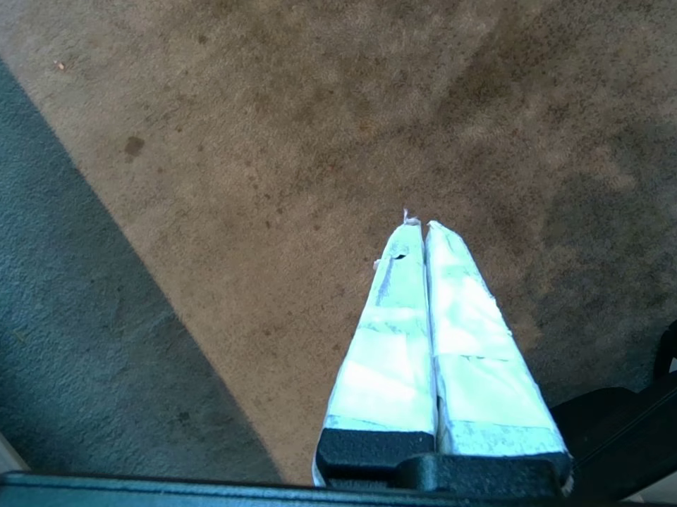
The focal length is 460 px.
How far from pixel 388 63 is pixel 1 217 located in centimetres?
47.6

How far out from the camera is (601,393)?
0.49 m

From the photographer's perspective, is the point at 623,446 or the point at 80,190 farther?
the point at 80,190

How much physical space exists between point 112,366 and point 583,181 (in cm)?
59.4

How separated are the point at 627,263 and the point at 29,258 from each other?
69.2 cm

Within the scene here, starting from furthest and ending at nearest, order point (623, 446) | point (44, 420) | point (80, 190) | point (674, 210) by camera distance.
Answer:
point (44, 420), point (80, 190), point (674, 210), point (623, 446)

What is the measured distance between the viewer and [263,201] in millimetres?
521

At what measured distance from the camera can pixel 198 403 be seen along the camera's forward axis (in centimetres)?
57.6

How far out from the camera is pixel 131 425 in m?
0.59

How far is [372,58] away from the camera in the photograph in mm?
479

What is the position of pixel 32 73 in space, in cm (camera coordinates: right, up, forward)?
(-33.0, 19.6, 52.7)

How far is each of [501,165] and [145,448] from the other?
555 millimetres

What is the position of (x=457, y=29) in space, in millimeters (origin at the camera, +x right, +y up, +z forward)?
(123, 232, 464)

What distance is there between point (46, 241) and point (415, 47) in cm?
47.4

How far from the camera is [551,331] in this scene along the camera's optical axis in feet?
1.67

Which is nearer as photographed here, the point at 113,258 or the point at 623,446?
the point at 623,446

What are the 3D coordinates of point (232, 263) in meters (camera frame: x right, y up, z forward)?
(-0.121, -0.012, 0.539)

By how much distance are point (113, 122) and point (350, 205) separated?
0.28m

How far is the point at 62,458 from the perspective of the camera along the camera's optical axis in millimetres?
612

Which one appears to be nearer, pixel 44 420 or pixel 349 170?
pixel 349 170

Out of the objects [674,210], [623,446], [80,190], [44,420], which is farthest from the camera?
[44,420]

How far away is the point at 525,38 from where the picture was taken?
45.7cm

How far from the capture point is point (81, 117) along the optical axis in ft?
1.74
